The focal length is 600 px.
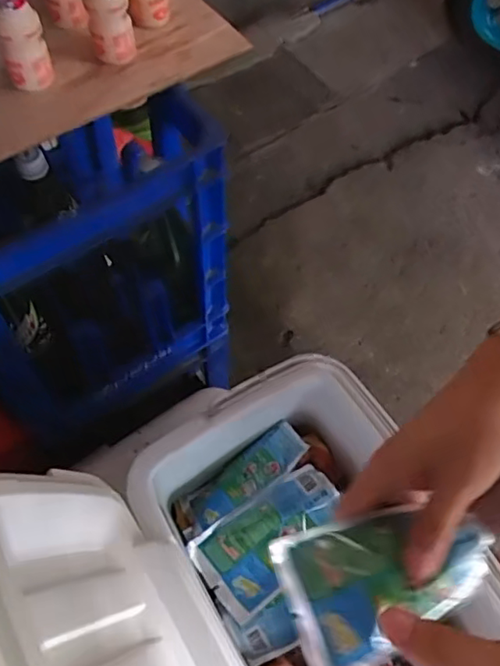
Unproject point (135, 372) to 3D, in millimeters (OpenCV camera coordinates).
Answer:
(-149, 52, 789)

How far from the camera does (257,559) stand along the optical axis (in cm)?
51.4

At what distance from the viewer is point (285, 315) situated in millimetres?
1326

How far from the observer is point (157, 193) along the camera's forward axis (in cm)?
54.4

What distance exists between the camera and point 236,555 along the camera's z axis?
0.511 m

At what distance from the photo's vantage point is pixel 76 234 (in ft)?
1.732

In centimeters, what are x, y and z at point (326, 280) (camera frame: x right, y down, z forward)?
(17.4, -12.1, 135.0)

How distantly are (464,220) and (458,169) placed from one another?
0.180m

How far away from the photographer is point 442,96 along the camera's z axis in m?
1.633

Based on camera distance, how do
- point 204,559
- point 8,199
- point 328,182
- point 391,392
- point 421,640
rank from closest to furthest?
1. point 421,640
2. point 204,559
3. point 8,199
4. point 391,392
5. point 328,182

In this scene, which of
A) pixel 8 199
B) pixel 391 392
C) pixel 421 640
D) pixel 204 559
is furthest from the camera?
pixel 391 392

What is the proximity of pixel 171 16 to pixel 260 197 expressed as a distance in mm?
821

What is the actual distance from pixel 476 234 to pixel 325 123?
1.641ft

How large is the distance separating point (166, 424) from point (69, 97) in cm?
38.5

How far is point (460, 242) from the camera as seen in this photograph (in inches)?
55.96

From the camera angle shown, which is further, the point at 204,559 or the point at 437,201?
the point at 437,201

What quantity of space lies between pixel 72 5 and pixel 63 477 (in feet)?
1.498

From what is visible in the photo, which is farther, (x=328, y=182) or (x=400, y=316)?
(x=328, y=182)

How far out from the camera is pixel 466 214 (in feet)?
4.830

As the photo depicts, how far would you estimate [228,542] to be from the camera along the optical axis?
515 millimetres

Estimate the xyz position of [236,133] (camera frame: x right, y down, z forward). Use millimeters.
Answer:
(-32, -496, 1479)

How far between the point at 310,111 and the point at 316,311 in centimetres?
62.2

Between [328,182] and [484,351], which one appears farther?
[328,182]
